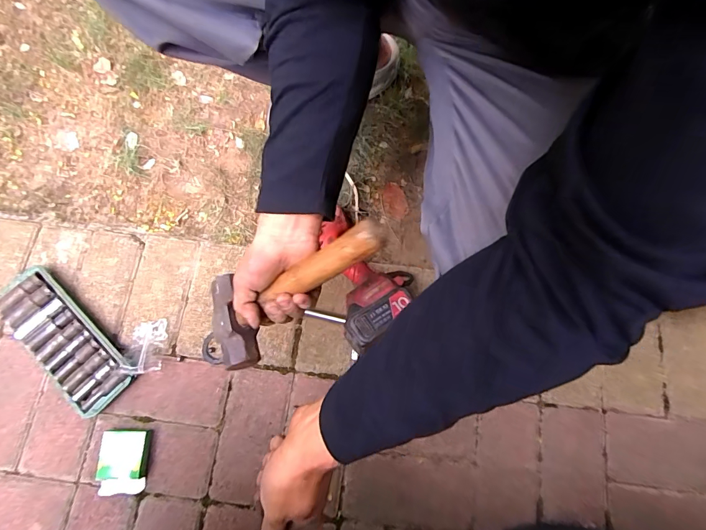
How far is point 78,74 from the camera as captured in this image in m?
0.77

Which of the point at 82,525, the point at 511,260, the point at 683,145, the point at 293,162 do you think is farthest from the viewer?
the point at 82,525

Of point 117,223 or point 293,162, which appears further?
point 117,223

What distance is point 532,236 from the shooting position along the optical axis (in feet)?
0.72

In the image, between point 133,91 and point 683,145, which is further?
point 133,91

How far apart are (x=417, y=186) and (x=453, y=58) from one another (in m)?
0.31

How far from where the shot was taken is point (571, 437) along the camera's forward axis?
589 mm

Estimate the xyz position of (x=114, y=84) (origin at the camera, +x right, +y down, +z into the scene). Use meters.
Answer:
(-0.484, -0.365, 0.765)

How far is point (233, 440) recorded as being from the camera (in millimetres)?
587

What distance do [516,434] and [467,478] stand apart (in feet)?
0.33

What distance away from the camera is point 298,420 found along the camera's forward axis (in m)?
0.35

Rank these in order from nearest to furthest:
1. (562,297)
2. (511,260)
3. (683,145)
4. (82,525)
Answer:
(683,145) < (562,297) < (511,260) < (82,525)

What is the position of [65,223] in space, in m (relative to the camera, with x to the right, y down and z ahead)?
(-0.526, -0.077, 0.692)

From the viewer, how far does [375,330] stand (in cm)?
54.2

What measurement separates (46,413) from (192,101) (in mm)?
607

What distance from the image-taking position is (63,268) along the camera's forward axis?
2.168 ft

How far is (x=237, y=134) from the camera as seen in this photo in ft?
2.43

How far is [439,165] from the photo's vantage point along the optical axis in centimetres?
41.0

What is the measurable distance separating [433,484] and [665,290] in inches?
19.87

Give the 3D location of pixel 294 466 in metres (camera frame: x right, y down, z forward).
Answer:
(-0.050, 0.171, 0.321)

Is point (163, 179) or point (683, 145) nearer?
point (683, 145)

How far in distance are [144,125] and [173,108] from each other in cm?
6.5

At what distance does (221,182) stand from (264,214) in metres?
0.36
